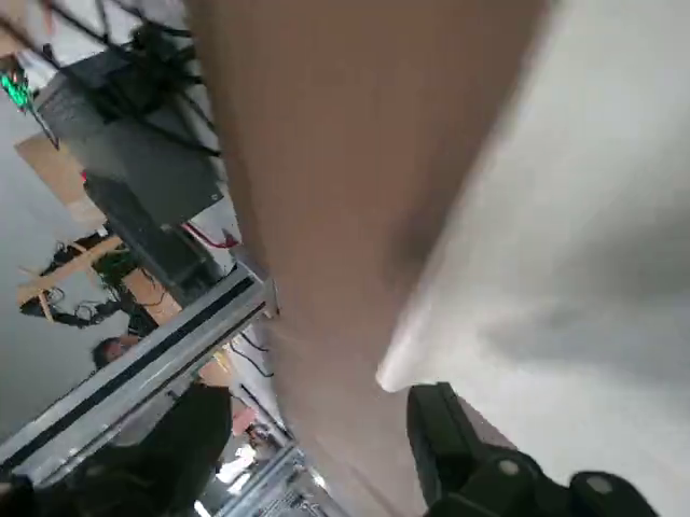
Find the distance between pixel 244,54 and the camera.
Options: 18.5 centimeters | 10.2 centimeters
18.5 centimeters

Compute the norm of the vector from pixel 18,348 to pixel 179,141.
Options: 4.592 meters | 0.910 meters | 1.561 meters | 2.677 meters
2.677 meters

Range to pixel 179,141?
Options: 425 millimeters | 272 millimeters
272 millimeters

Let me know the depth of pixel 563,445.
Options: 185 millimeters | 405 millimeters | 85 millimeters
185 millimeters

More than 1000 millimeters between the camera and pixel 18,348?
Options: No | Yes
Yes

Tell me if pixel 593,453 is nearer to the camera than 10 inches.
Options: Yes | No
Yes

